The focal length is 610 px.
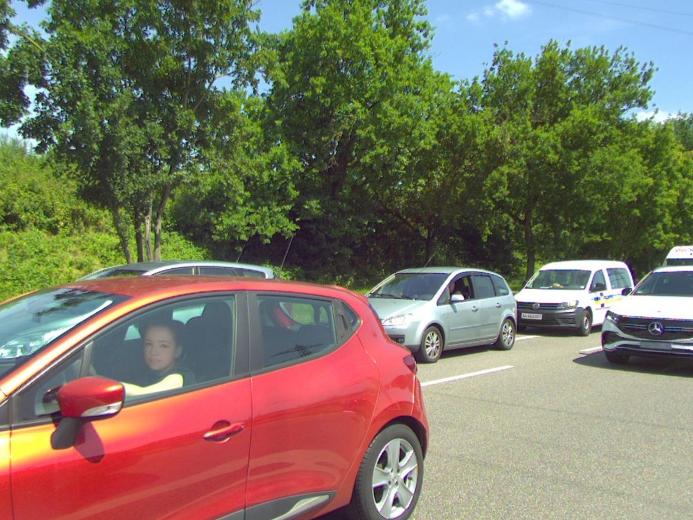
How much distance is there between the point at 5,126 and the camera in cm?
1095

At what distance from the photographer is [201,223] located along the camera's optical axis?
27.3m

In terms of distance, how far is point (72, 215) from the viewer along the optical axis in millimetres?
22572

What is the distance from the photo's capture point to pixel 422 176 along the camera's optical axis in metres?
26.4

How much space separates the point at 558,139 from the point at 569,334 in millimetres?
10816

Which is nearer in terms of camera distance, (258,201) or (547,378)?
(547,378)

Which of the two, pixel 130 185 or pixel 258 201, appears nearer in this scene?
pixel 130 185

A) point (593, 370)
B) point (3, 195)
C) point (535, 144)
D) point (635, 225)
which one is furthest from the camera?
point (635, 225)

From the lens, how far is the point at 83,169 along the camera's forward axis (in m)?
11.4

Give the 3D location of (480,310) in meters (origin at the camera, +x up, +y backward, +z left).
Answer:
(-0.89, -11.59, -2.39)

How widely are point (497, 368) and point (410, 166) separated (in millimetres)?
17776

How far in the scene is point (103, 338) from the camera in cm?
371

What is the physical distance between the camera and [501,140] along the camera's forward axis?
23.9 m

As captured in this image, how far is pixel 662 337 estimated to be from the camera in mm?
9956

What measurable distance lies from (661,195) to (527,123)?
39.0 feet

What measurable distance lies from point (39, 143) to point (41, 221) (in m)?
11.6

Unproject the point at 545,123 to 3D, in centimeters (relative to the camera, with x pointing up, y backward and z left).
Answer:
(488, -2413, -725)

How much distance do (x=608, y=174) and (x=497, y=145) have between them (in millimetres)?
4194

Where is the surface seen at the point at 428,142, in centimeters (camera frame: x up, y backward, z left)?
(432, -2409, -302)

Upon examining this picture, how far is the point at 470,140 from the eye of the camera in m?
27.0

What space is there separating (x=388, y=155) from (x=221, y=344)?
21.9 meters

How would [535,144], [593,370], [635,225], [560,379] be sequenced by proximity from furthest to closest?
[635,225] → [535,144] → [593,370] → [560,379]

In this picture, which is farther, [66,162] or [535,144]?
[535,144]
